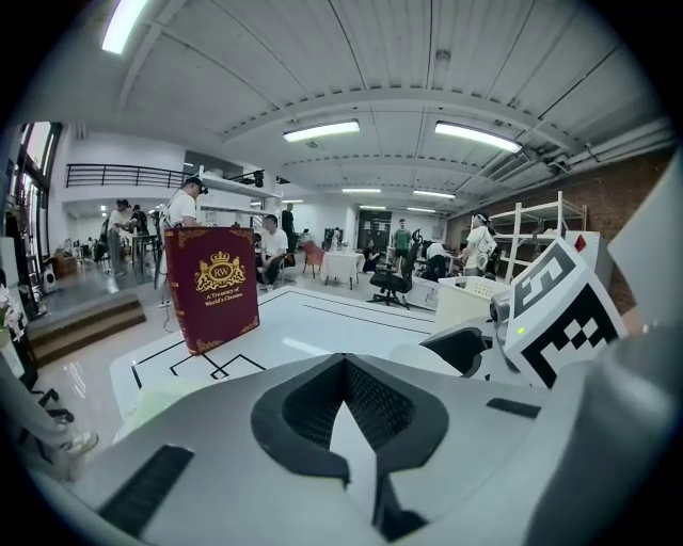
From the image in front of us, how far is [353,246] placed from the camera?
5.364m

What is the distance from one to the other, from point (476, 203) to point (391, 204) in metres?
2.672

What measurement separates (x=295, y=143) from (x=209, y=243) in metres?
3.731

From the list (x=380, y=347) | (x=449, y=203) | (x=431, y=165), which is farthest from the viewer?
(x=449, y=203)

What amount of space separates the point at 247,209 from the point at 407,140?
324.2 cm

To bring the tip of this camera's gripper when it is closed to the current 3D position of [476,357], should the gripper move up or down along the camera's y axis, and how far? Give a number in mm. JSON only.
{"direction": "down", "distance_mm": 19}

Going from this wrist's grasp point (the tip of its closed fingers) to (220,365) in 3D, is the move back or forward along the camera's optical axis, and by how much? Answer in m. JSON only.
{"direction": "forward", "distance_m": 0.106}

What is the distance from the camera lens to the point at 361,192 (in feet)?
15.888

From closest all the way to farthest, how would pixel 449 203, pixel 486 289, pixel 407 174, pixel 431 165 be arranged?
pixel 486 289 → pixel 431 165 → pixel 407 174 → pixel 449 203

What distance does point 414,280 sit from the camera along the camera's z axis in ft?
8.143

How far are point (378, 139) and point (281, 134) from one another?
5.986 ft

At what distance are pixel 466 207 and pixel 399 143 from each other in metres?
3.211

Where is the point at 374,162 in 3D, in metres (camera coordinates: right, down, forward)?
(0.761, -2.610, 3.200)

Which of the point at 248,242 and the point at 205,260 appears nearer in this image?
the point at 205,260

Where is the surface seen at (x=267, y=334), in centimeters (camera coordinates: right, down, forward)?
(-16.0, 12.7, 32.3)

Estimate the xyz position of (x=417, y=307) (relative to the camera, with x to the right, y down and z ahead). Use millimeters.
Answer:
(1262, 514, 2471)

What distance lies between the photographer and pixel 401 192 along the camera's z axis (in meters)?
4.486

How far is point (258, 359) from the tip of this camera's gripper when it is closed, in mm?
227

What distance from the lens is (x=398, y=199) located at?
4.650 meters

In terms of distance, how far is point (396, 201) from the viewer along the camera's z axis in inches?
184.06

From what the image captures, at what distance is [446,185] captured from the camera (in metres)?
3.687

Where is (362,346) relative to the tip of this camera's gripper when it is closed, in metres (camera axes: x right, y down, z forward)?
(0.037, 0.093, 0.212)

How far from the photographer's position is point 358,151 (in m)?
2.988

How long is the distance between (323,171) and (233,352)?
491.9 centimetres

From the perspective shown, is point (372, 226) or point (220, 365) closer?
point (220, 365)

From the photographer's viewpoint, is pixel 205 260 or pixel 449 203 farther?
pixel 449 203

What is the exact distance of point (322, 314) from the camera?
0.444m
